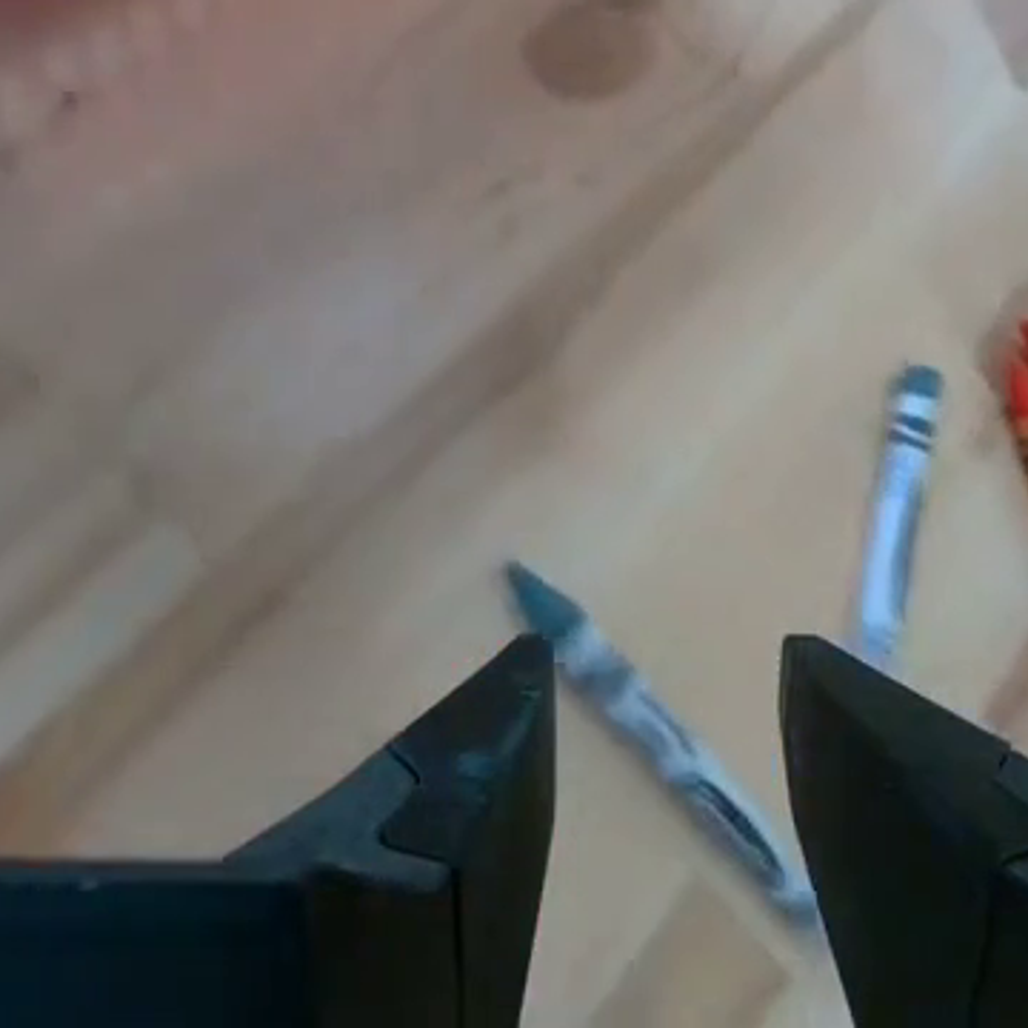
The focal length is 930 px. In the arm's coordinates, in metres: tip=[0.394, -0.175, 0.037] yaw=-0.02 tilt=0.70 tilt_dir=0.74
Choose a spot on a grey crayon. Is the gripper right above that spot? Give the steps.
Grey crayon: pixel (603, 681)
Spot straight below the gripper: (511, 669)
Gap right in the picture ≈ 0.017 m
Gap up in the picture ≈ -0.003 m
Picture right, in the arm's axes = (cos(yaw), sin(yaw)) = (cos(-0.02), sin(-0.02)) = (1.000, -0.020)
Picture up, in the arm's axes = (-sin(yaw), cos(yaw)) = (0.020, 1.000)
Move = gap right × picture right + gap up × picture up = 0.017 × (1.000, -0.020) + (-0.003) × (0.020, 1.000) = (0.017, -0.003) m
Goal = tip + move = (0.394, -0.175) + (0.017, -0.003) = (0.411, -0.178) m
Distance to move = √(0.017² + (-0.003)²) = 0.017 m
Lined up (within 0.02 m)? 0.017 < 0.02, so yes
